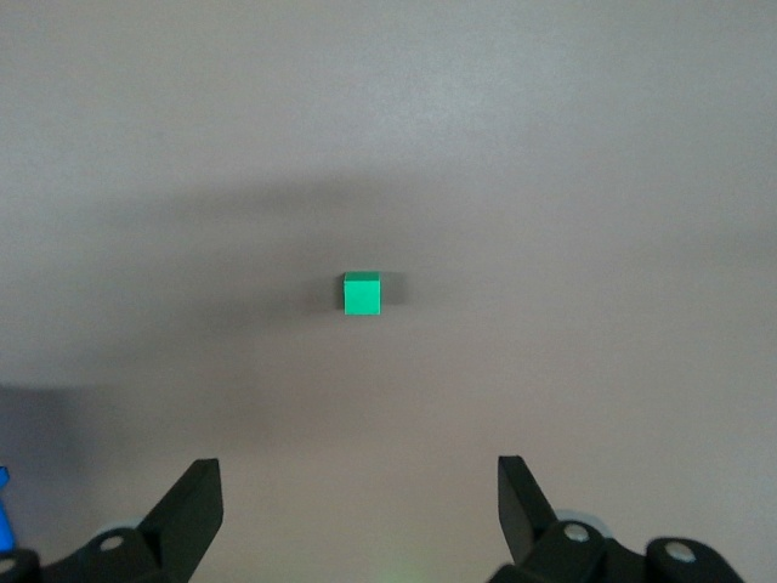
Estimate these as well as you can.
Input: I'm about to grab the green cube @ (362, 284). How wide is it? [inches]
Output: ~1.4in
